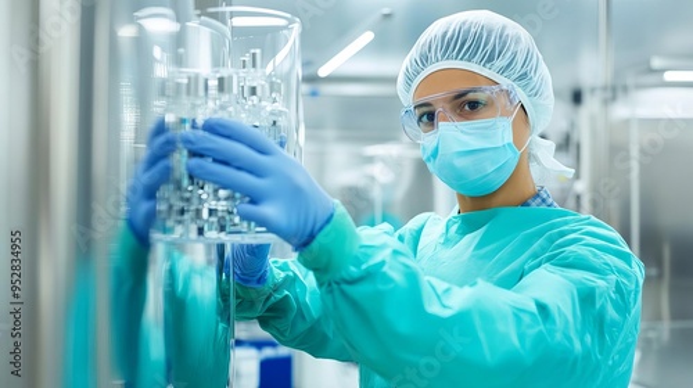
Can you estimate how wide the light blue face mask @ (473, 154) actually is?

0.14 metres

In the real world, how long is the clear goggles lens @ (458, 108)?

0.16 metres

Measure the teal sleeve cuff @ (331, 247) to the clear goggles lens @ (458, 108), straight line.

0.44 metres

